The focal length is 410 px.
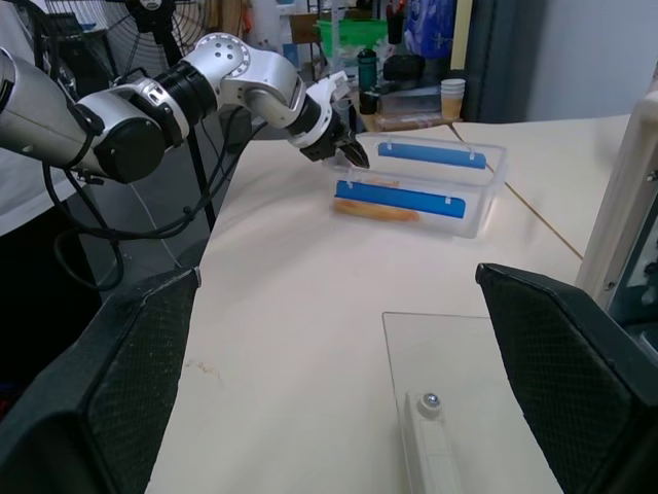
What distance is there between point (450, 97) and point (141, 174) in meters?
0.930

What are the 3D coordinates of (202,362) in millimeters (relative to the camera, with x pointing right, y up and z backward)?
(-94, -92, -317)

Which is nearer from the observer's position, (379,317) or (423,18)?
(379,317)

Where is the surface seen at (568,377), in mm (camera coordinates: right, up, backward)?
(41, -22, -67)

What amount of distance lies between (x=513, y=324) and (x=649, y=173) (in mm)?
209

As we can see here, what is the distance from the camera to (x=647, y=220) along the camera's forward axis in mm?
240

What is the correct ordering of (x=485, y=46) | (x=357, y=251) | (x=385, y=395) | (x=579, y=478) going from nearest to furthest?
(x=579, y=478) → (x=385, y=395) → (x=357, y=251) → (x=485, y=46)

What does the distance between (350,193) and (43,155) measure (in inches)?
11.17

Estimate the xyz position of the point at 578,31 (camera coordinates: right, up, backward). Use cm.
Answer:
(58.7, 48.8, -91.9)

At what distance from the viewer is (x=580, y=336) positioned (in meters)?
0.065

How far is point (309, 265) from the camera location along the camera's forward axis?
16.40 inches

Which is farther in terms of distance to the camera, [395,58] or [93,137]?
[395,58]

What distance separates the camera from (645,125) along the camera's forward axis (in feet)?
0.719

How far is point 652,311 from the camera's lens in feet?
0.896

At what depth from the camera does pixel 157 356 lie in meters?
0.075

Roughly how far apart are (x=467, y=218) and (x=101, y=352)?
41.1cm

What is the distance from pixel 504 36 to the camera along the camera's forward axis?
3.181ft

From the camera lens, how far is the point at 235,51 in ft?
1.327

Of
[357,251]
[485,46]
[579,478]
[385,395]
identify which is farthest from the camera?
[485,46]

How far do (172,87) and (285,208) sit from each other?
0.637 feet

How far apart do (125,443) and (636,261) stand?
300 mm

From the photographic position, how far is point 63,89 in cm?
31.8

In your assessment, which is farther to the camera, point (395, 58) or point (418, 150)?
point (395, 58)
